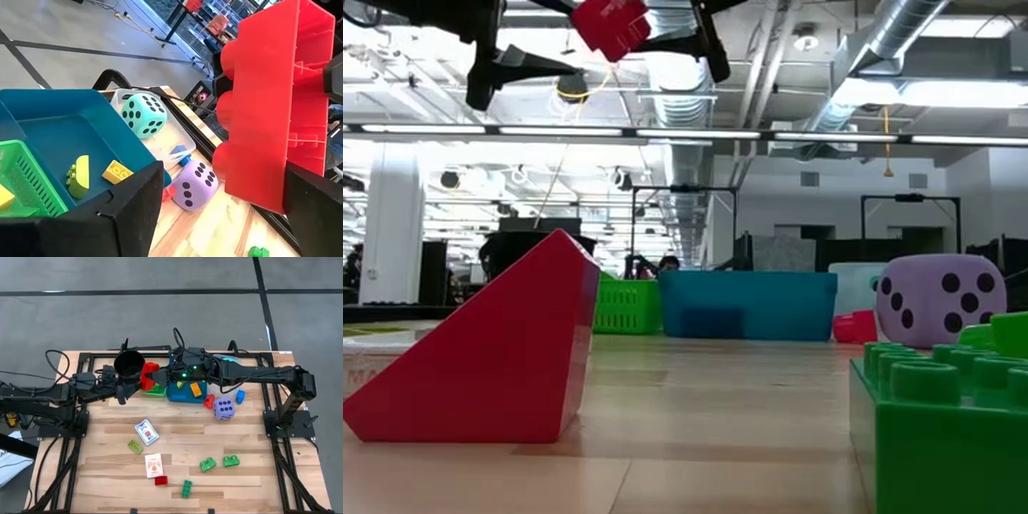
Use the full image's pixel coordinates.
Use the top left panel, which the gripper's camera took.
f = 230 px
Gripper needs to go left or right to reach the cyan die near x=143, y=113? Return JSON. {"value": "left"}
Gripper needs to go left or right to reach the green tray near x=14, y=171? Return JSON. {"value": "left"}
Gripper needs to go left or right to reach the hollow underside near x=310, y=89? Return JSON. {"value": "right"}
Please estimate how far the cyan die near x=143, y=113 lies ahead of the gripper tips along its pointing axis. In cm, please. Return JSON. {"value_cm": 40.7}
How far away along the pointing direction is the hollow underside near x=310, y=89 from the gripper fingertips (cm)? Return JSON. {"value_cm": 3.9}
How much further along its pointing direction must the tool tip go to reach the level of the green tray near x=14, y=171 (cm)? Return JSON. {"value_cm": 17.3}
